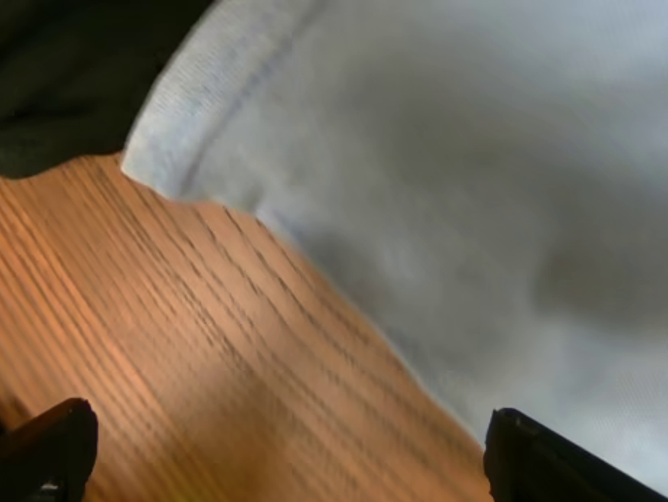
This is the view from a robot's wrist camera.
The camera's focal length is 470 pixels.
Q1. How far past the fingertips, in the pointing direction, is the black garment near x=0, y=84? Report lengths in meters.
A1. 0.070 meters.

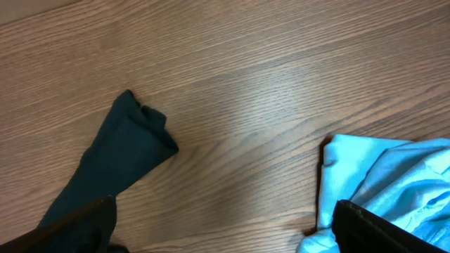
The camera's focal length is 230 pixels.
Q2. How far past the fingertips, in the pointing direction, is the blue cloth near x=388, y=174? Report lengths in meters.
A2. 0.166 meters.

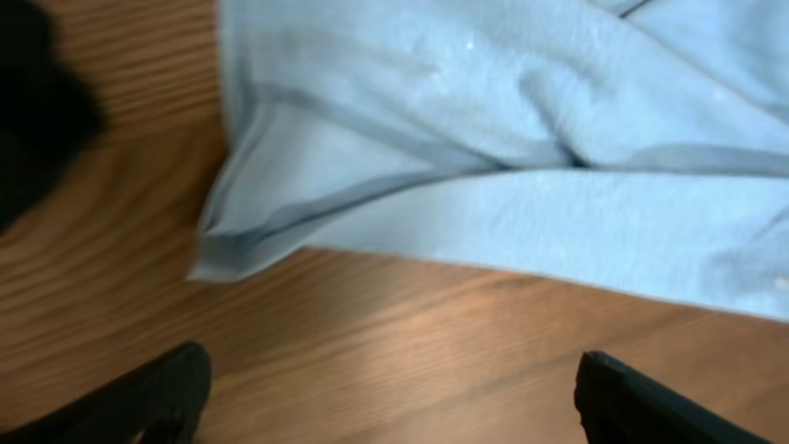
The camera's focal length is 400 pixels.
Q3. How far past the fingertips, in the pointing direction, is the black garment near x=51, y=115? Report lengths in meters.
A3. 0.085 meters.

